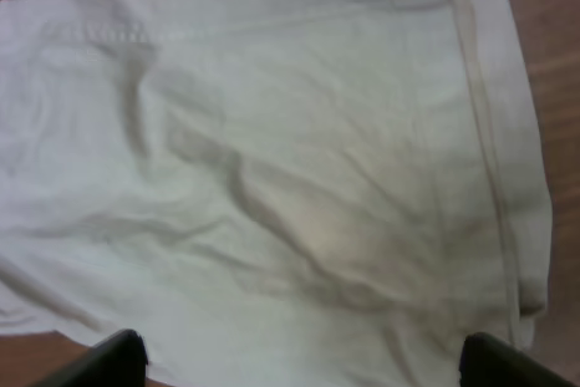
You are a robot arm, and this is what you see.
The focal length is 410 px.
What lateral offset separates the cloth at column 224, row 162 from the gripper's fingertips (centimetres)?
5.3 cm left.

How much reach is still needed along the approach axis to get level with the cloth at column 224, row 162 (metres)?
About 0.185 m.

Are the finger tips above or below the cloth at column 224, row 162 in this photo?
Below.

